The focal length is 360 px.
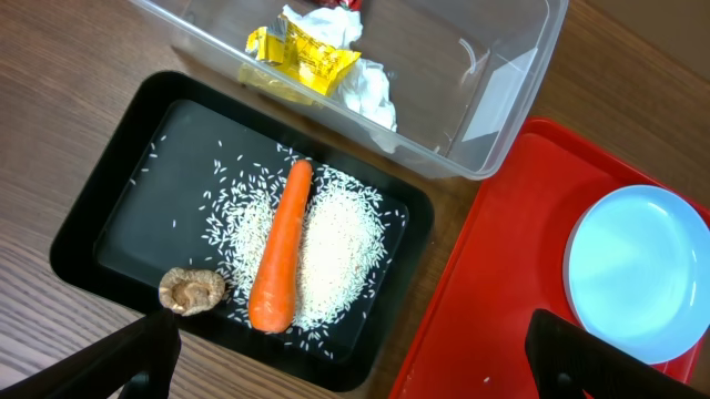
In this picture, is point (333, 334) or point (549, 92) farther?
point (549, 92)

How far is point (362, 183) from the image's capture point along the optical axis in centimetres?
35.1

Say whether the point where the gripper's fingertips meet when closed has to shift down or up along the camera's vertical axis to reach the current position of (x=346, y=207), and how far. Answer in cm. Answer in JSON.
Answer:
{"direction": "up", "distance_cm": 2.7}

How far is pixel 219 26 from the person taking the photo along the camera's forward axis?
34.0cm

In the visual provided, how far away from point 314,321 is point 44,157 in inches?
10.90

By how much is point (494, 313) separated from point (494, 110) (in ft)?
0.66

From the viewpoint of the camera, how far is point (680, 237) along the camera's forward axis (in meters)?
0.40

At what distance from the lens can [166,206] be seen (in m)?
0.32

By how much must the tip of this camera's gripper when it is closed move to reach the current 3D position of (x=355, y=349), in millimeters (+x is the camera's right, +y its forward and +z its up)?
(1, 242, -106)

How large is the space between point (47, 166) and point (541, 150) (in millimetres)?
476

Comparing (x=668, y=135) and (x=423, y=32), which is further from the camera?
(x=668, y=135)

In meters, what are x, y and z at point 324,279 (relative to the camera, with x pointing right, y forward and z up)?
(-0.029, 0.336, -0.074)

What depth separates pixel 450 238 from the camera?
36.5 cm

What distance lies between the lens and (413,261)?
0.33 meters

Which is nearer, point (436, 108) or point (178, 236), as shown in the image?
point (178, 236)

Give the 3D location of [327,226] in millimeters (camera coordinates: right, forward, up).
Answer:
(-26, 340, -24)

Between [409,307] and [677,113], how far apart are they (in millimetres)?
394

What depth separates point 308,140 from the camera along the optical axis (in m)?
0.33

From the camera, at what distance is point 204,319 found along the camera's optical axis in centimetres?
31.1

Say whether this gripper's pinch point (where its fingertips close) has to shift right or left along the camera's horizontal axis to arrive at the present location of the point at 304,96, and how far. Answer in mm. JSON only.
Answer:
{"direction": "left", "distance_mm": 39}

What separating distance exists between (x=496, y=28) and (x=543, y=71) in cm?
9.7

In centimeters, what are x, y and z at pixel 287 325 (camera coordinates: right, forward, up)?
(-5.6, 29.9, -10.4)

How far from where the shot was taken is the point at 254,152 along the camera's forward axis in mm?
336

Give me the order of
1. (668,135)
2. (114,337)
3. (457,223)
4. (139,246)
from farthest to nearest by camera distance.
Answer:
(668,135), (457,223), (139,246), (114,337)

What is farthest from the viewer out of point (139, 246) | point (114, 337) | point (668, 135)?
point (668, 135)

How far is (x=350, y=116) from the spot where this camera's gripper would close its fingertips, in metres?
0.20

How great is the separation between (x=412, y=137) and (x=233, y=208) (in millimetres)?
186
